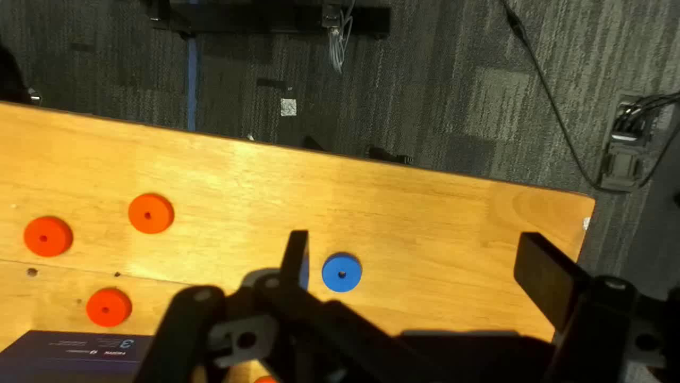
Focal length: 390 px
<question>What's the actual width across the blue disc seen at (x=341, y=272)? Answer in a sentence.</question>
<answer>Side to side, the width of the blue disc seen at (x=341, y=272) is about 0.037 metres.</answer>
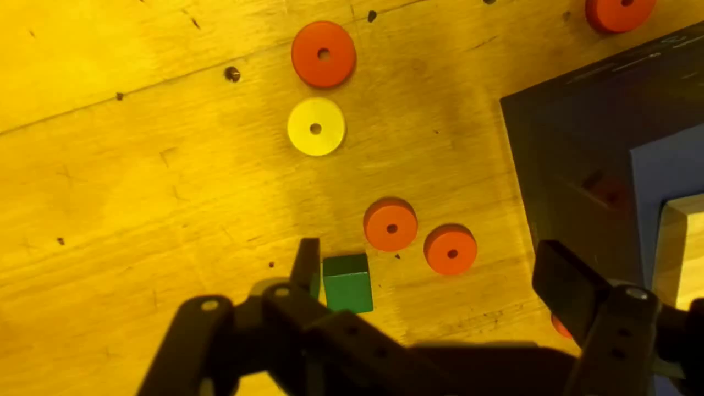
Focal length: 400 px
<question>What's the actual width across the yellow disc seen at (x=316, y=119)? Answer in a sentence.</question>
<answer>Side to side, the width of the yellow disc seen at (x=316, y=119) is about 0.035 metres.</answer>
